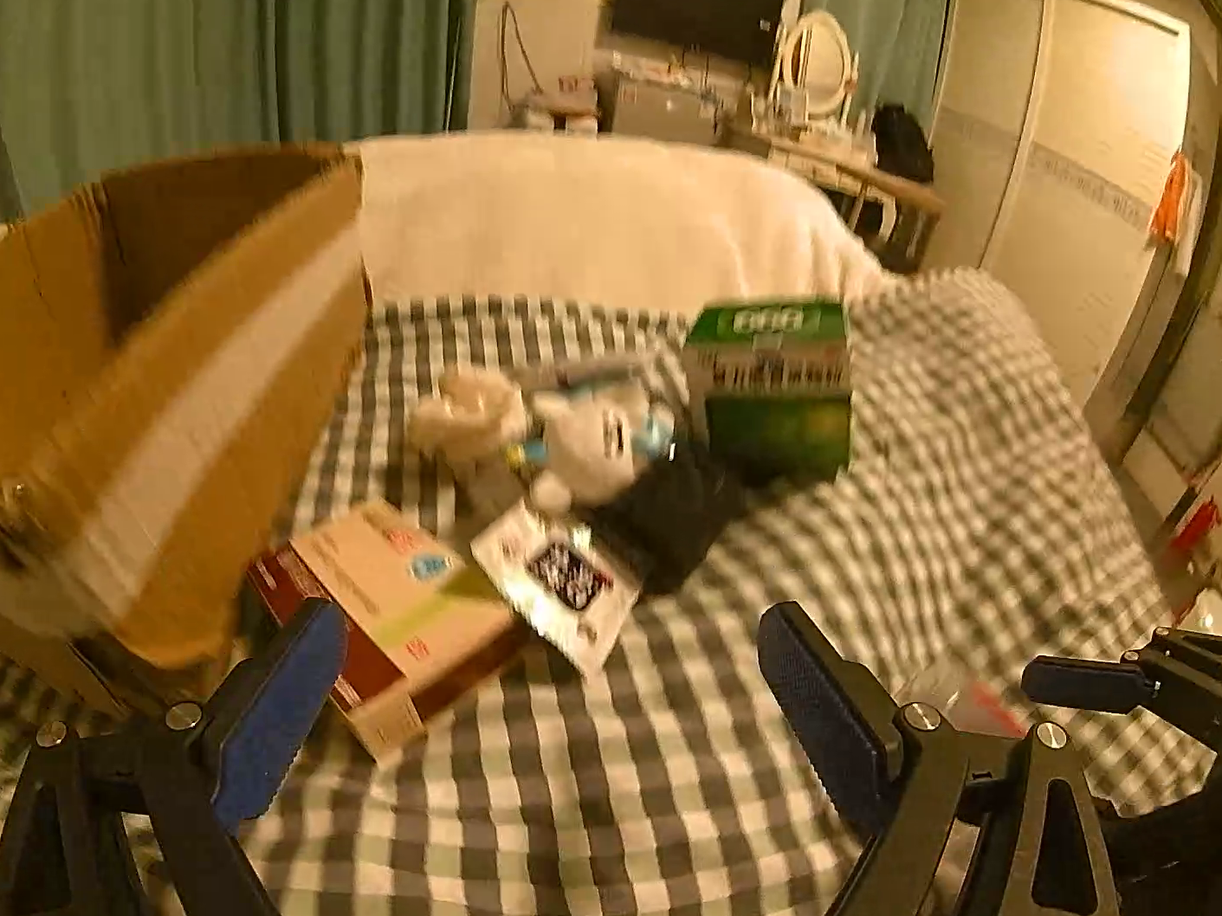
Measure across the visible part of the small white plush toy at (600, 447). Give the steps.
Physical span ≈ 5.3 cm
Edges: (545, 454), (669, 439)
Span in pixels = √((669 − 545)² + (454 − 439)²) = 125 px
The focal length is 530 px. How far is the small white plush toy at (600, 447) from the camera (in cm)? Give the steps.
Distance from the camera = focal length × physical span / span in pixels = 530 × 5.3 / 125 = 22.5 cm
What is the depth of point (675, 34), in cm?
162.2
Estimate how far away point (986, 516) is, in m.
0.243
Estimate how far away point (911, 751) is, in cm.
5.9
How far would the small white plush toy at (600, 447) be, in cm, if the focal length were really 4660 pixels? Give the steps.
Distance from the camera = focal length × physical span / span in pixels = 4660 × 5.3 / 125 = 197.6 cm
